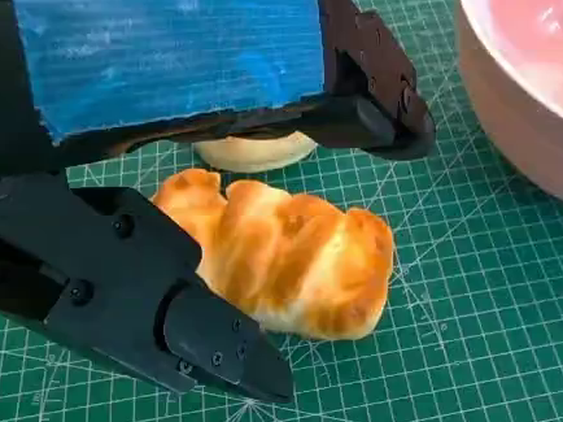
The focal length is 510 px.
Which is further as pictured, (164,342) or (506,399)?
(506,399)

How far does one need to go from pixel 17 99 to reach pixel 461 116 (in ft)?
0.88

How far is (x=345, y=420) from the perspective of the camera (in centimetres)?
21.4

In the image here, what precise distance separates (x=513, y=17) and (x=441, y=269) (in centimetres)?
14.3

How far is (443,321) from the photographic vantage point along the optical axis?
229 mm

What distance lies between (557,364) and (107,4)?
9.03 inches

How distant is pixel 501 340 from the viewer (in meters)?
0.22

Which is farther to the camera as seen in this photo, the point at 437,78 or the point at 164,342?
the point at 437,78

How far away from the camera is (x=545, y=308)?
227 millimetres

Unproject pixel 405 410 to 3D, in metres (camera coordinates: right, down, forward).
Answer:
(0.052, 0.083, 0.213)

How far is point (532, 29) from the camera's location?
0.882 ft

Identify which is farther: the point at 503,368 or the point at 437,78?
the point at 437,78

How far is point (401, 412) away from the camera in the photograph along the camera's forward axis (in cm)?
21.3

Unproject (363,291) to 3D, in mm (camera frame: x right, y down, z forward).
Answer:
(33, 32, 201)

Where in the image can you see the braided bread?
(278,260)

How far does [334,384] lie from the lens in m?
0.22

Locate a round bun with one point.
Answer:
[254,147]

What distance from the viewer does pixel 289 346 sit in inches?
9.10

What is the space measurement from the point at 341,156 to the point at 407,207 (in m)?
0.05
